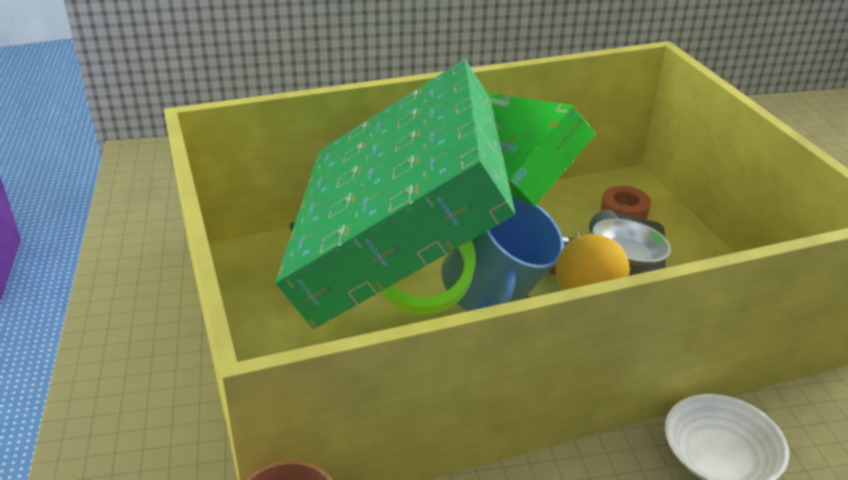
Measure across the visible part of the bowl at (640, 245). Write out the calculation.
Physical size ≈ 6.6 cm
Opposite edges: (609, 219), (659, 260)
Apparent size = √((659 - 609)² + (260 - 219)²) = 65 px
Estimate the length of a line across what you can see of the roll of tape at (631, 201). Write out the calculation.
Physical size ≈ 5.6 cm
Opposite edges: (602, 196), (649, 205)
Apparent size = √((649 - 602)² + (205 - 196)²) = 48 px
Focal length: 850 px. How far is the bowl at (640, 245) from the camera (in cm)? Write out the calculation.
Distance = focal length × physical size / apparent size = 850 × 6.6 / 65 = 86.3 cm
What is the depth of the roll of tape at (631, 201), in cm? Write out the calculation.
Distance = focal length × physical size / apparent size = 850 × 5.6 / 48 = 99.2 cm
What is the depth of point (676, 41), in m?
1.22
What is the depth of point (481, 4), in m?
1.14
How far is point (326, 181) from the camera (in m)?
0.80
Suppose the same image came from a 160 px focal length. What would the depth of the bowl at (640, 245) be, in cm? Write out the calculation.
Distance = focal length × physical size / apparent size = 160 × 6.6 / 65 = 16.2 cm
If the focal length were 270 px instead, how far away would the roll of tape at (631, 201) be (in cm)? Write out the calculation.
Distance = focal length × physical size / apparent size = 270 × 5.6 / 48 = 31.5 cm
